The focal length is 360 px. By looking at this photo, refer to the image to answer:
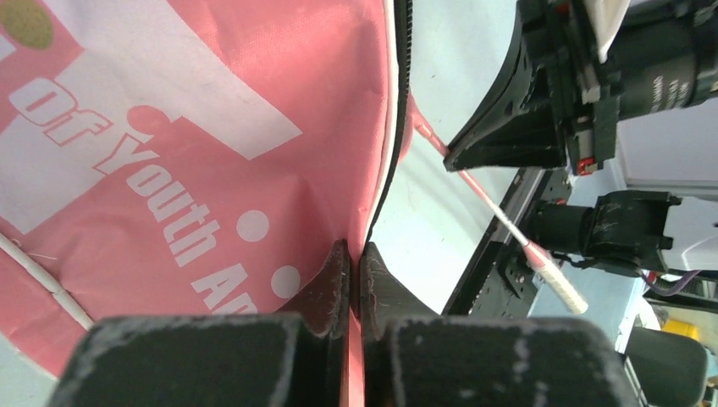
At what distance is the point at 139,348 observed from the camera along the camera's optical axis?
0.03 m

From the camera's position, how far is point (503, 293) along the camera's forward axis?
458 millimetres

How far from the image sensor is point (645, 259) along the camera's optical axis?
1.227 ft

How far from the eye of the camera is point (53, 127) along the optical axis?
171 mm

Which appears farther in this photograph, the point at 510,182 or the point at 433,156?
the point at 510,182

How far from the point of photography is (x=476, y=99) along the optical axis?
1.313ft

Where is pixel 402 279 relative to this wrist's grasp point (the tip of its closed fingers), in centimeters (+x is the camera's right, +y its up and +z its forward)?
(4.1, -5.3, 19.7)

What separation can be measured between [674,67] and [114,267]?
28.9 centimetres

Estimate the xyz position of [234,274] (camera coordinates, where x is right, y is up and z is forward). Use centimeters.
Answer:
(-6.6, -3.6, 19.1)

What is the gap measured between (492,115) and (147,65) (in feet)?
0.64

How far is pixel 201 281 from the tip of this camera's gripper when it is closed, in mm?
95

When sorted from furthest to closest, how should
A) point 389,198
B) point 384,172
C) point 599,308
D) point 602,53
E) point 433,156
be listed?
point 599,308 > point 433,156 > point 389,198 > point 602,53 > point 384,172

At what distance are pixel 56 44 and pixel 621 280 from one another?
3.060 feet

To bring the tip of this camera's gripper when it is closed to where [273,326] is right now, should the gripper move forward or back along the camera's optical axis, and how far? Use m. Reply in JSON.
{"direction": "back", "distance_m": 0.116}

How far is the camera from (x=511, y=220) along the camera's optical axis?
0.46 metres

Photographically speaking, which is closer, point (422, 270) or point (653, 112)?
point (653, 112)

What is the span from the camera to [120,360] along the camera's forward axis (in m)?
0.03

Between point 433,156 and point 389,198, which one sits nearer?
point 389,198

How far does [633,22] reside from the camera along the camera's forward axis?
6.82 inches

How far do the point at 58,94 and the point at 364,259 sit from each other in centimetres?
16.7

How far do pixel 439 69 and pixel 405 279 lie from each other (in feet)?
0.68

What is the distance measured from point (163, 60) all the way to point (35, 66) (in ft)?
0.17

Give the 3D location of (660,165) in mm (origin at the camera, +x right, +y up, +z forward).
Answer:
(559, 73, 673)

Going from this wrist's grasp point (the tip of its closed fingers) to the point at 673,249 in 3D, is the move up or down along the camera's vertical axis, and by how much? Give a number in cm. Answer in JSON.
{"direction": "down", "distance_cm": 2.6}

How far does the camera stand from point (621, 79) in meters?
0.17

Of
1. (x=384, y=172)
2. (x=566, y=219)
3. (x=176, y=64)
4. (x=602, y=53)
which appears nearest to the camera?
(x=384, y=172)

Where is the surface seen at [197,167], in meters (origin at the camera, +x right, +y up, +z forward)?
(-0.087, 0.020, 0.193)
